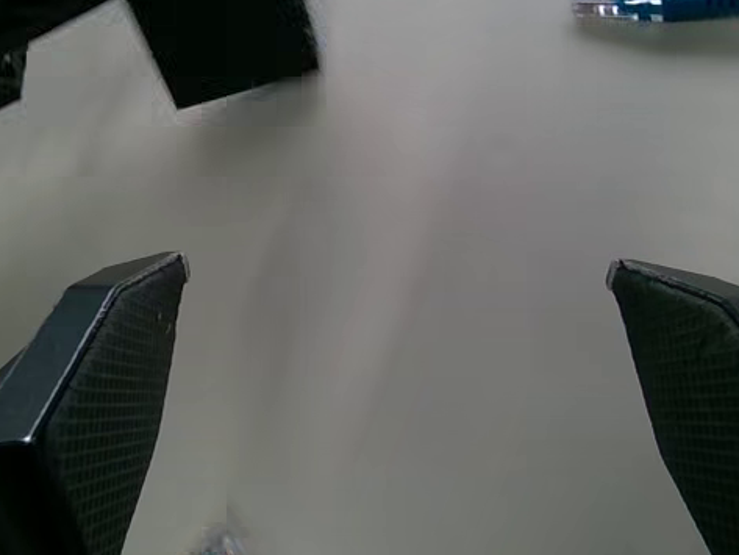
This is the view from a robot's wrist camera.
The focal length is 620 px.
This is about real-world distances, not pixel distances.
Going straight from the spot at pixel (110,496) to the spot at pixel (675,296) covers 3 inches.
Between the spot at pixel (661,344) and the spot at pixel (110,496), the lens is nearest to the spot at pixel (110,496).
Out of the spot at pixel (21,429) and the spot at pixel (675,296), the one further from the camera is the spot at pixel (675,296).
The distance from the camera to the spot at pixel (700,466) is 3 inches.
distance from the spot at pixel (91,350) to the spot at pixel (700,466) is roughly 3 inches
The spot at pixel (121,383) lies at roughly 3 inches from the camera.
